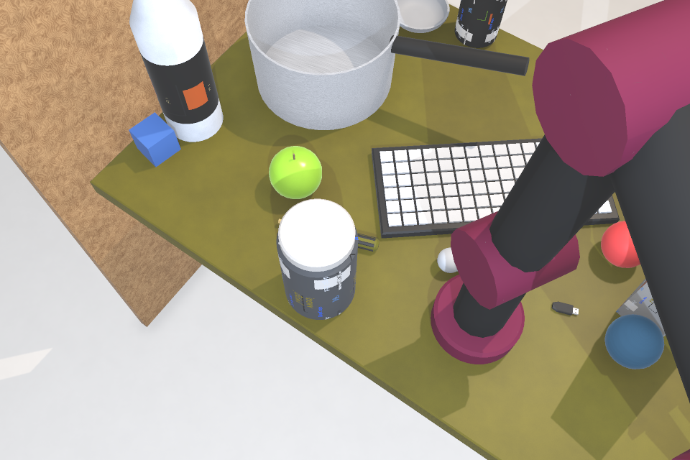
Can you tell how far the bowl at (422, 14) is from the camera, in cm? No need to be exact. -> The bowl at (422, 14) sits about 99 cm away.
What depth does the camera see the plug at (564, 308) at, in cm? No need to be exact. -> Around 77 cm.
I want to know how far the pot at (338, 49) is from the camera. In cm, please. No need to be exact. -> About 95 cm from the camera.
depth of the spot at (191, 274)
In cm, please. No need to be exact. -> Approximately 172 cm.
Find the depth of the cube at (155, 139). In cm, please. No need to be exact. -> About 83 cm from the camera.
